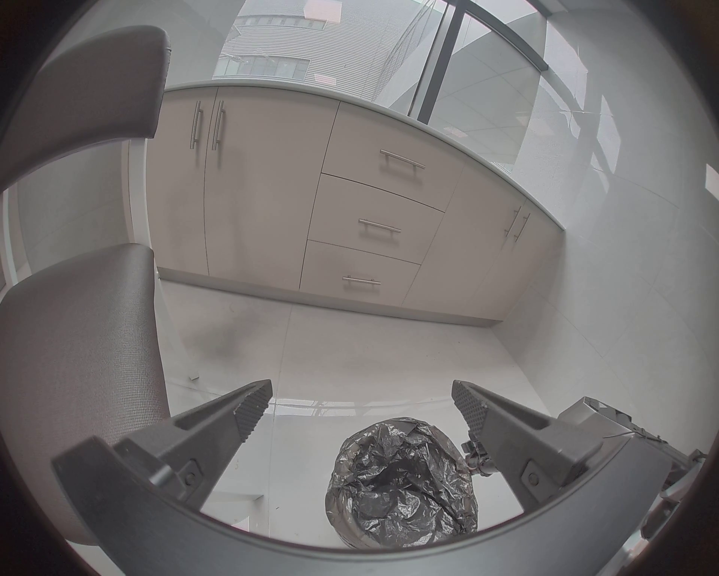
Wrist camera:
Measured in 3D, the distance from pixel (461, 178) to pixel (248, 357) is 37.3in.
In camera coordinates, pixel (260, 261) has a depth of 25.8in.
In this photo, of pixel (376, 230) and pixel (256, 144), the one closer to the camera is pixel (256, 144).
As far as I can tell, pixel (294, 158) is 19.1in from the camera.
In camera coordinates, pixel (248, 357) has a depth of 22.3in.
The depth of pixel (461, 178) is 22.5in.
The estimated depth of pixel (219, 140) from the camera is 16.0in.
